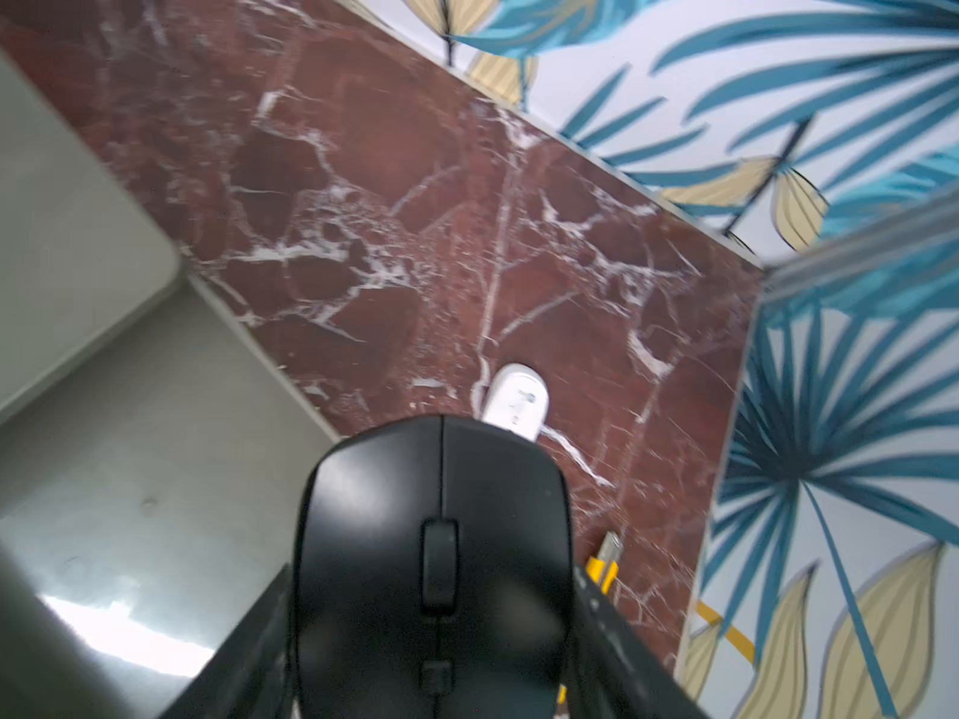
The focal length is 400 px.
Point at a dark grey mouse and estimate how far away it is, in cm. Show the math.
Location: (435, 550)
Opposite edges: (293, 567), (571, 567)
Size in pixels = 571 - 293 = 278 px
True size ≈ 5.3 cm
Depth = focal length · true size / size in pixels = 400 · 5.3 / 278 = 7.6 cm
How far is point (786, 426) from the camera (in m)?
0.489
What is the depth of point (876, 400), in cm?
41.5
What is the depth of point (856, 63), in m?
0.366
